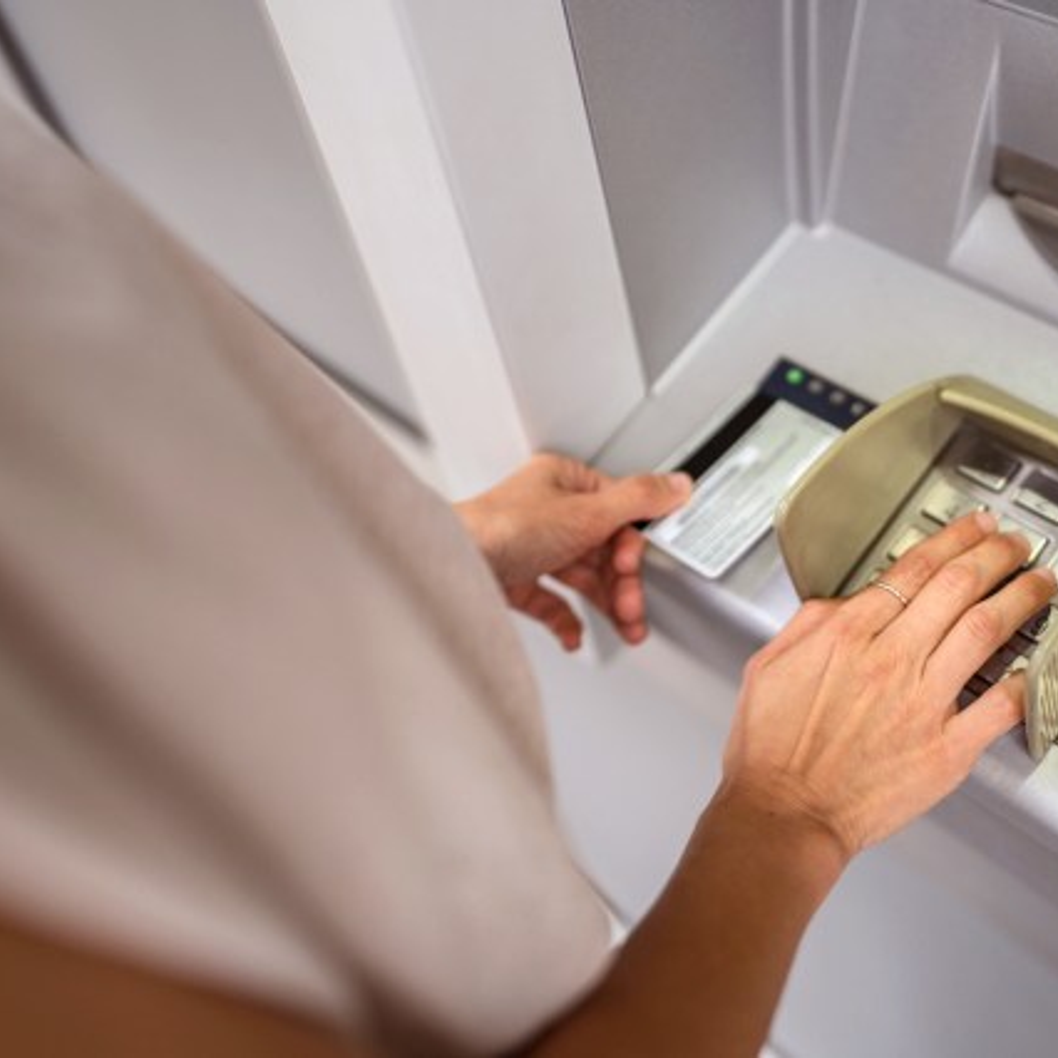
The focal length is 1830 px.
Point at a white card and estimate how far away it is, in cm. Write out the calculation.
Position in the image: (743, 490)
Endpoints: (679, 560), (813, 415)
Span in pixels = √((813 − 679)² + (560 − 415)²) = 197 px
Actual span ≈ 7.5 cm
Distance from the camera = focal length × actual span / span in pixels = 1830 × 7.5 / 197 = 69.7 cm
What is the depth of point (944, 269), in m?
0.717
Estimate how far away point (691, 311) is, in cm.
73.7
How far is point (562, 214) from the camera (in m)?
0.646
